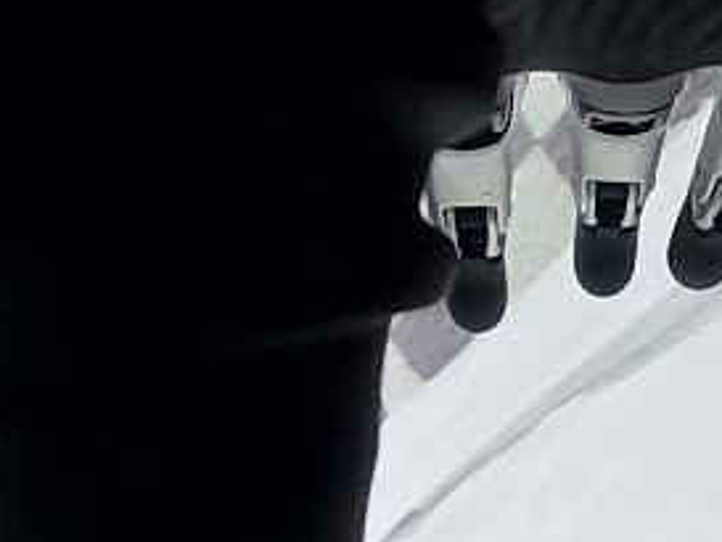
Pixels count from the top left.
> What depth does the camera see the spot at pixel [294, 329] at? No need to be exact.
6 cm
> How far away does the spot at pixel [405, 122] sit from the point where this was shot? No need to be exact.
6 cm
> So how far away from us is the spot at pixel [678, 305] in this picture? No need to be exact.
42 cm
